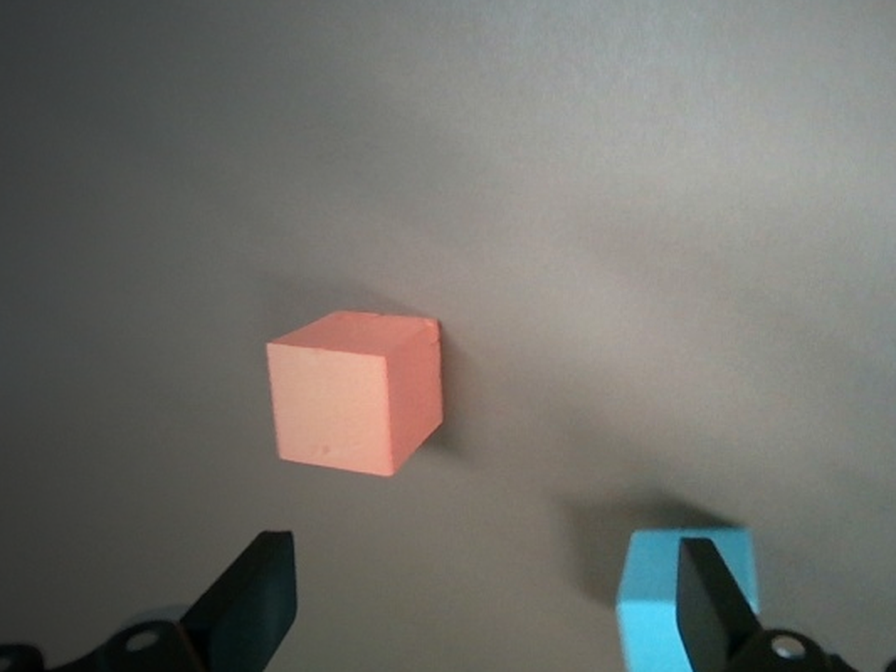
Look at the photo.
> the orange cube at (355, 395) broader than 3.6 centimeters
yes
